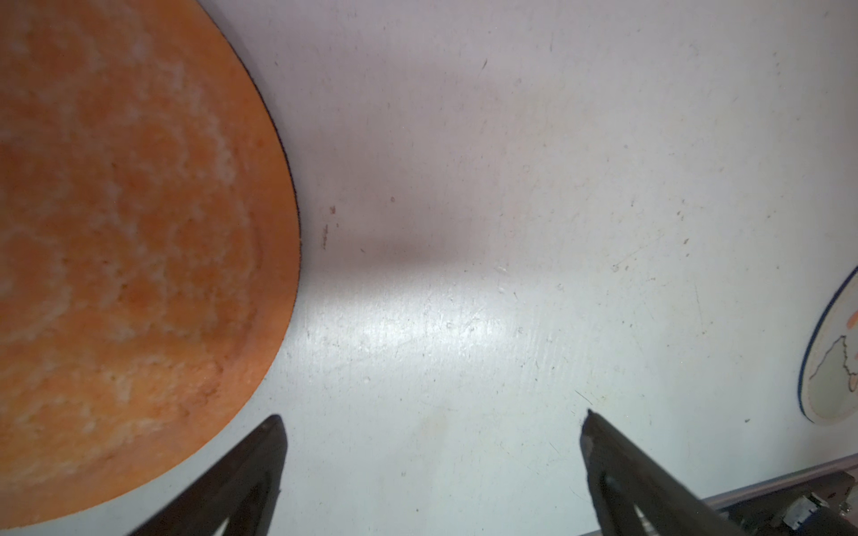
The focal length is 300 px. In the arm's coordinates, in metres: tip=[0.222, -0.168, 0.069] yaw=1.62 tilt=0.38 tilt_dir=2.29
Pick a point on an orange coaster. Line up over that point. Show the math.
Orange coaster: at (150, 244)
Going straight down, the gripper lands at: (393, 345)
Error right in the picture ≈ -0.087 m
Error up in the picture ≈ 0.053 m
Picture right, in the arm's axes = (cos(yaw), sin(yaw)) = (cos(1.62), sin(1.62)) = (-0.049, 0.999)
Picture up, in the arm's axes = (-sin(yaw), cos(yaw)) = (-0.999, -0.049)
Move = error right × picture right + error up × picture up = -0.087 × (-0.049, 0.999) + 0.053 × (-0.999, -0.049) = (-0.049, -0.090) m
Goal = tip + move = (0.222, -0.168) + (-0.049, -0.090) = (0.173, -0.258) m
Distance to move = √((-0.049)² + (-0.090)²) = 0.102 m
Lined up before the move (within 0.02 m)? 0.102 ≥ 0.02, so no
